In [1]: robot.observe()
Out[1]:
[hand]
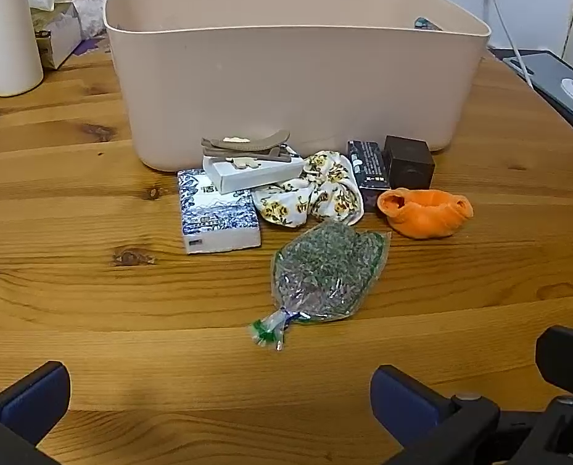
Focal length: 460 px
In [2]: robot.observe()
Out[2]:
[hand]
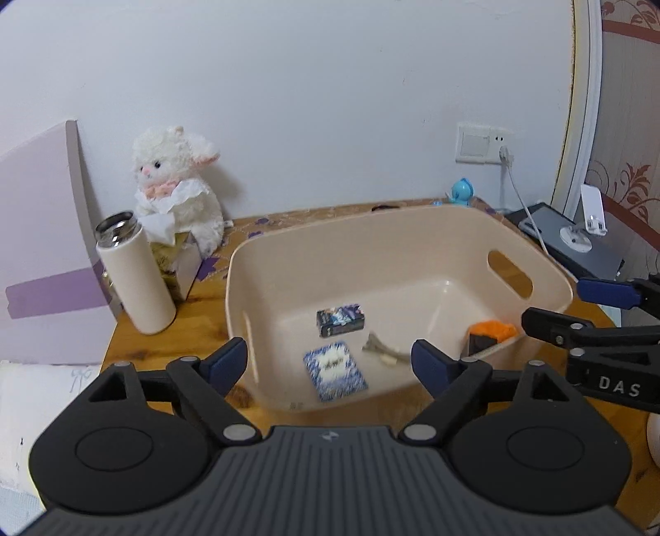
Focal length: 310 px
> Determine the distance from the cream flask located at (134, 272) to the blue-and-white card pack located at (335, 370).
24.9 cm
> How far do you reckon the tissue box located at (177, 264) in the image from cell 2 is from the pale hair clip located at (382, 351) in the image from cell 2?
29.4 cm
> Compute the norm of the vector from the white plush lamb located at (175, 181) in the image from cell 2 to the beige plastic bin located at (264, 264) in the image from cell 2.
24.6 cm
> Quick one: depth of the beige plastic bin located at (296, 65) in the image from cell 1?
28.3 cm
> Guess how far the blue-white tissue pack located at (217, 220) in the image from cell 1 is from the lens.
27.5 cm
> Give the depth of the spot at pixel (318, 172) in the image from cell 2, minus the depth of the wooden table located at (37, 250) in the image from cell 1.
31.1 cm
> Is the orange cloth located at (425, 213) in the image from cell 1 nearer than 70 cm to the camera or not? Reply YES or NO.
YES
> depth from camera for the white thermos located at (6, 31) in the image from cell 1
38.6 cm
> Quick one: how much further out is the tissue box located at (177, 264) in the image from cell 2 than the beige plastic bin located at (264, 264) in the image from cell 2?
7.1 cm
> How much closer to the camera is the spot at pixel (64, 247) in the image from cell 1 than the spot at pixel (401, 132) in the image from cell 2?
28.7 cm
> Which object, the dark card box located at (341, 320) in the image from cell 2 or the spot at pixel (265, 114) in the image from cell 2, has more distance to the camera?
The spot at pixel (265, 114) in the image from cell 2
